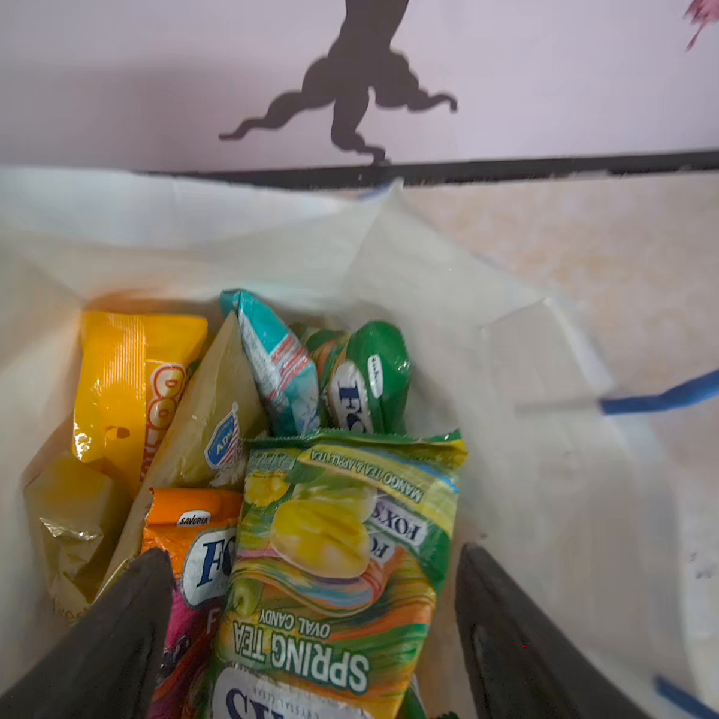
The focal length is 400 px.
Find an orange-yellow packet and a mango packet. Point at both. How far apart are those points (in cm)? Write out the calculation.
Orange-yellow packet: pixel (141, 350), depth ~ 22.5 cm
Mango packet: pixel (348, 500), depth ~ 19.1 cm
Gap across the image ~ 13.1 cm
Depth gap = 22.5 - 19.1 = 3.4 cm
Total distance = sqrt(gap across the image**2 + depth gap**2) = sqrt(13.1**2 + 3.4**2) = 13.5 cm
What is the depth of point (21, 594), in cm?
19.3
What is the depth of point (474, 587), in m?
0.08
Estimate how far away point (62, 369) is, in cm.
22.1
